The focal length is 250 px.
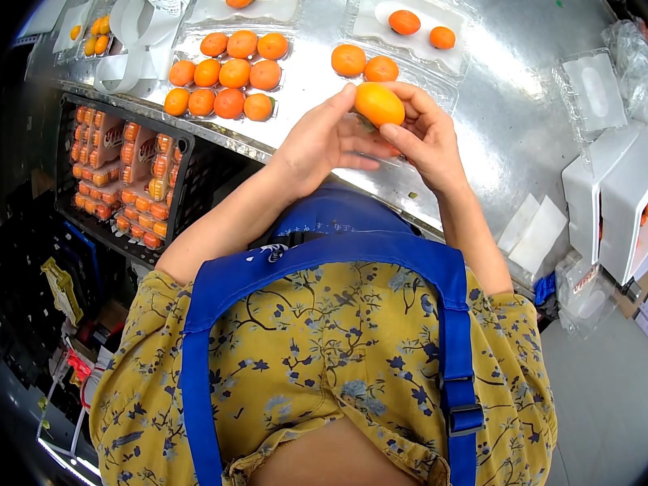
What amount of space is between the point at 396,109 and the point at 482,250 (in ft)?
0.61

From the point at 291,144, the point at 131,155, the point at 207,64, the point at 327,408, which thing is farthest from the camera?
the point at 131,155

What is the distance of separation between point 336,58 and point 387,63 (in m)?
0.07

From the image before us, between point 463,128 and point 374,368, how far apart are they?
1.398 feet

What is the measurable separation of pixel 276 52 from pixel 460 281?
39.5 cm

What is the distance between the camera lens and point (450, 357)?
14.0 cm

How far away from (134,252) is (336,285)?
54.9 cm

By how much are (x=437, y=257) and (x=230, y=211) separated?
195mm

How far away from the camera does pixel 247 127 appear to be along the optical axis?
0.39 metres

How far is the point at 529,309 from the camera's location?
0.23m

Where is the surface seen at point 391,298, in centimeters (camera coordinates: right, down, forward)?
(4.9, 4.1, 17.6)

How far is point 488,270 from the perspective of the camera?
0.26 metres

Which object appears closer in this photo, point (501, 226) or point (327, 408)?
point (327, 408)

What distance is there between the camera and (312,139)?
0.20m

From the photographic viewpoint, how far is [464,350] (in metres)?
0.14

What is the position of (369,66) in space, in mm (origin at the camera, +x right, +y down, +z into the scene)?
(64, -263, 299)

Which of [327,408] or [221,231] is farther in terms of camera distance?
[221,231]

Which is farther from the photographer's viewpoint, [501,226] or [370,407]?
[501,226]

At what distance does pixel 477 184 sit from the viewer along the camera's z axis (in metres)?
0.43

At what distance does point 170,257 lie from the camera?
0.25m

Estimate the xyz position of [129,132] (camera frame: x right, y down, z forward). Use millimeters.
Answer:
(-419, -231, 370)

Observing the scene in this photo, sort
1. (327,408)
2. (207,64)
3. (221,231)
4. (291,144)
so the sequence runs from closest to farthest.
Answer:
1. (327,408)
2. (291,144)
3. (221,231)
4. (207,64)

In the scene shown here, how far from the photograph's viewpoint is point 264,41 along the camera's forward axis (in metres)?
0.28
